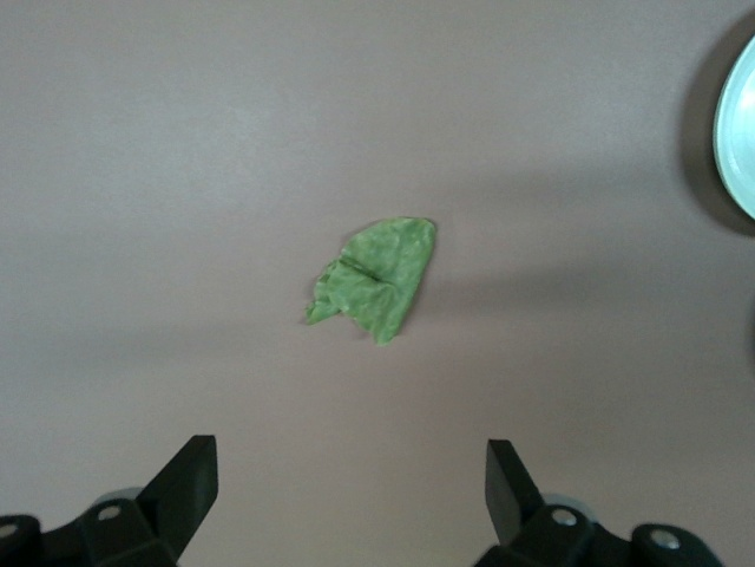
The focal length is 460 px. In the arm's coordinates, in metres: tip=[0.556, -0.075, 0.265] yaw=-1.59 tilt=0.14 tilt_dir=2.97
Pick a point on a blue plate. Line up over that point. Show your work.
Blue plate: at (735, 112)
Going straight down, the gripper lands at: (375, 294)
Gap right in the image: about 0.294 m
Gap up in the image: about 0.148 m
Image right, in the arm's axes = (cos(yaw), sin(yaw)) = (cos(-1.59), sin(-1.59)) = (-0.019, -1.000)
Image up, in the arm's axes = (-sin(yaw), cos(yaw)) = (1.000, -0.019)
Move = gap right * image right + gap up * image up = 0.294 * (-0.019, -1.000) + 0.148 * (1.000, -0.019) = (0.142, -0.297) m
New position = tip + move = (0.556, -0.075) + (0.142, -0.297) = (0.698, -0.372) m
Length of the move = sqrt(0.142^2 + (-0.297)^2) = 0.329 m
Already lined up (within 0.02 m)? 0.329 >= 0.02, so no
